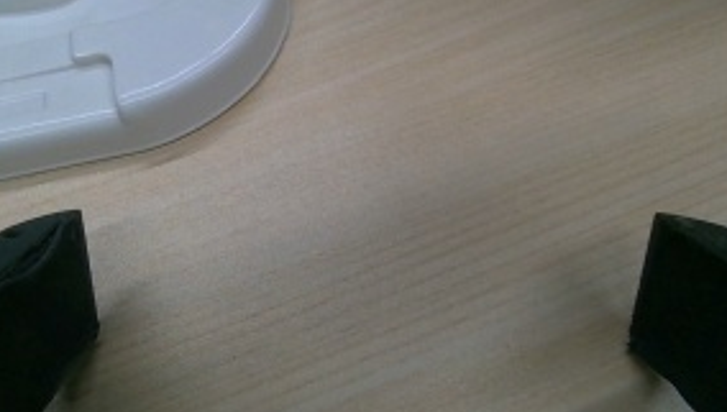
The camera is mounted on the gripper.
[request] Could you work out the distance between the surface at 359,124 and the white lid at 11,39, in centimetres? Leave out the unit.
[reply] 7.7
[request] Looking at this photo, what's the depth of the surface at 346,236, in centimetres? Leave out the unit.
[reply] 10.7
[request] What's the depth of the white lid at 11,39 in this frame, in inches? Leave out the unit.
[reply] 4.4
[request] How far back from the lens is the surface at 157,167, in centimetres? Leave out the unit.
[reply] 10.9
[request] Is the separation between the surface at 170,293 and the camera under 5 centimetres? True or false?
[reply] False
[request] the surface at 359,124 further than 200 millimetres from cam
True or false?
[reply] False
